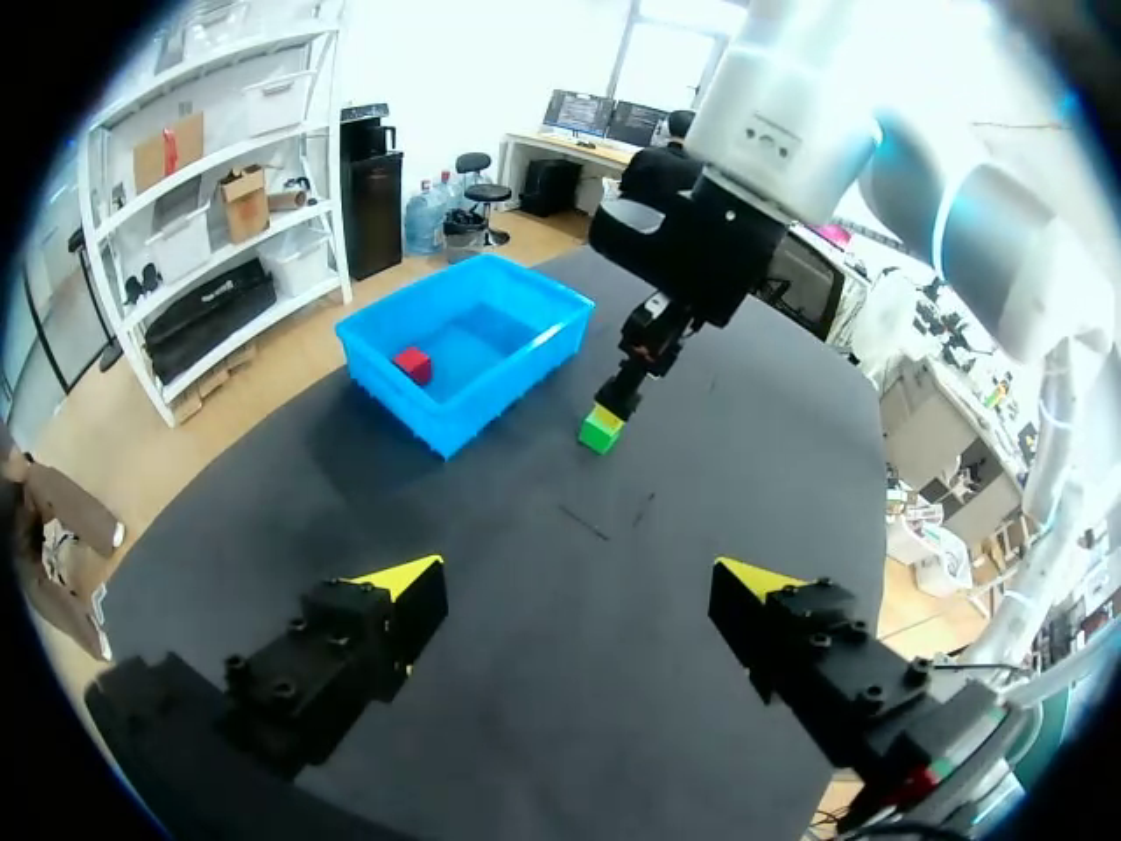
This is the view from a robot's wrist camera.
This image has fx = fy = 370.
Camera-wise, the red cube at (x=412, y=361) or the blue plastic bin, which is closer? red cube
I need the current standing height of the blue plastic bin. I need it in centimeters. 7.2
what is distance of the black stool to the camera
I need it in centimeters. 187.6
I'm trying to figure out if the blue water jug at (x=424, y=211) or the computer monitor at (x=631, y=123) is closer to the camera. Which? blue water jug
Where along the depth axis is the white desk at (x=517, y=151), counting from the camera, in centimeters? 219.2
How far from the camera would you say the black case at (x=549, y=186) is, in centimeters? 243.6
